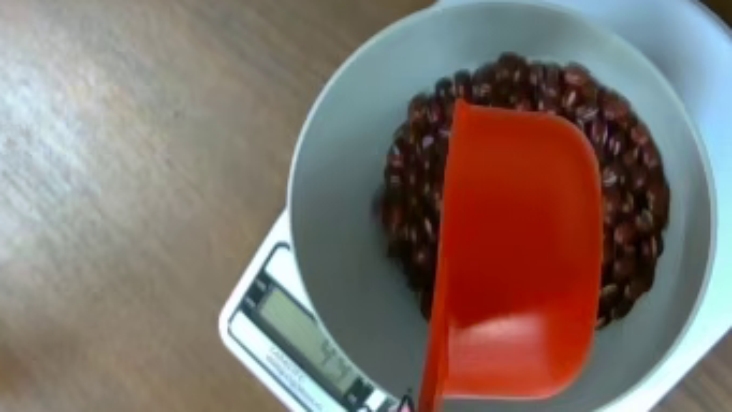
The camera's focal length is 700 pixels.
What's the depth of the spot at pixel (542, 174) in this frame? Roughly is fine.
Answer:
134 mm
what depth is the spot at pixel (320, 63) at
Roughly is fine.
Answer:
298 mm
Who's closer to the camera, the spot at pixel (361, 408) or the spot at pixel (129, 344)?
Answer:
the spot at pixel (361, 408)
Need depth of the spot at pixel (617, 192) from the camera. Roughly is fine.
Answer:
206 mm
How far into the scene is the spot at pixel (46, 65), counting from the camera? Roughly is fine.
Answer:
359 mm
Tell me the distance between the spot at pixel (46, 65) and the spot at pixel (361, 408). Roughly is fine.
Answer:
229 mm
What's the 3D distance the spot at pixel (542, 174) to the spot at pixel (256, 245)? Roughly is fine.
Answer:
205 mm
Depth reading at the spot at pixel (256, 245)? Roughly is fine.
Answer:
320 mm
